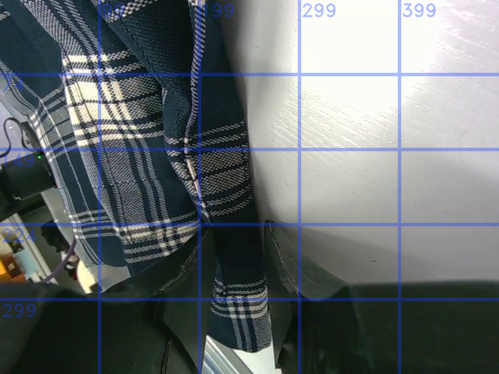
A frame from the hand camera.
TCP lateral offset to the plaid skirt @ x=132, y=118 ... Left 47 millimetres
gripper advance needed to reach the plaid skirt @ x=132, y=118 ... 30 millimetres
